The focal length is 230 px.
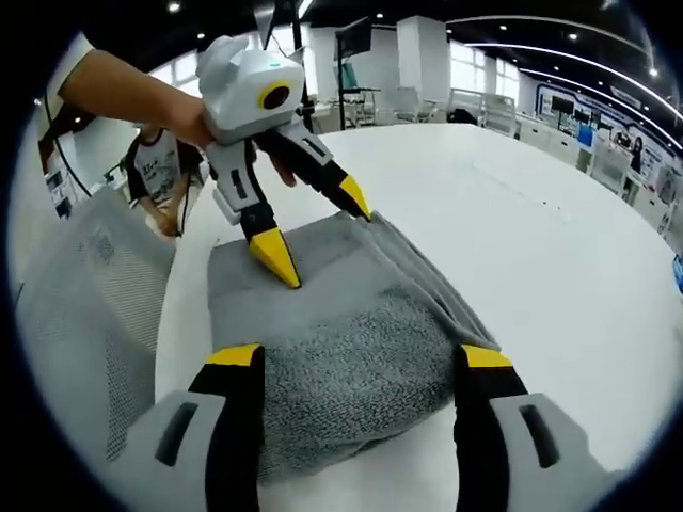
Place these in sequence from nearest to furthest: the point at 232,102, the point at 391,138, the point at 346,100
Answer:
the point at 232,102
the point at 391,138
the point at 346,100

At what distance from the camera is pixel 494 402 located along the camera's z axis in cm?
5.4

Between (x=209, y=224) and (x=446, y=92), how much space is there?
15.903ft

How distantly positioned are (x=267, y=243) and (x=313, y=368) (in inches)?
3.78

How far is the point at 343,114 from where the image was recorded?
5.885ft

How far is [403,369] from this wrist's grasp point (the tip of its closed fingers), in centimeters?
2.6

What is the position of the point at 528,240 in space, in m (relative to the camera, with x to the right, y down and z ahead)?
(0.232, -0.014, 0.234)

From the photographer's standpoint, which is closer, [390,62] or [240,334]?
[240,334]

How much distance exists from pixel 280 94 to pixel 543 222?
1.260 ft

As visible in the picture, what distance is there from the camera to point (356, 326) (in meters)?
0.136

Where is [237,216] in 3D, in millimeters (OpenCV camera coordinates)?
(-89, -27, 155)

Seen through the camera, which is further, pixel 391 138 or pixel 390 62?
pixel 390 62

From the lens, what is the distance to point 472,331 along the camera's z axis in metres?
0.127

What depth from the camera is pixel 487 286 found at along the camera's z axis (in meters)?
0.191

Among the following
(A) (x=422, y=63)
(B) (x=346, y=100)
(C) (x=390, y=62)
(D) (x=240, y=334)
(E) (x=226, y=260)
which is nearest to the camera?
(D) (x=240, y=334)

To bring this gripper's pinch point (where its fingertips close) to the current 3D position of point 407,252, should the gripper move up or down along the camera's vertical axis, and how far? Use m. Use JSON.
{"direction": "up", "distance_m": 0.054}

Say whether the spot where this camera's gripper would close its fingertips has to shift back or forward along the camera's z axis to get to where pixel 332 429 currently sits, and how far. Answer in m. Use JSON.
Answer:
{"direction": "back", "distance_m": 0.040}

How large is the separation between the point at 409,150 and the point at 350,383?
544mm

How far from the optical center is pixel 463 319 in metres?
0.133

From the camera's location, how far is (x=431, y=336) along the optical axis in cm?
12.3

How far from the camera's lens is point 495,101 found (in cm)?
193.5

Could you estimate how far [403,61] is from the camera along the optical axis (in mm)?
3081

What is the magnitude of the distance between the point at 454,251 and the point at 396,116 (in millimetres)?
3312

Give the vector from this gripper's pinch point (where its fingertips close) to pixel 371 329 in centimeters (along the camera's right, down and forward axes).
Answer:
(0.0, -0.8, 0.5)

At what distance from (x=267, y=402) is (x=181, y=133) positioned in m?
0.224

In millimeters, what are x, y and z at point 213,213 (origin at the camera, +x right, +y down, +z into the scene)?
(-256, -69, 354)

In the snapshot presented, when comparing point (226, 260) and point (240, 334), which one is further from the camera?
point (226, 260)
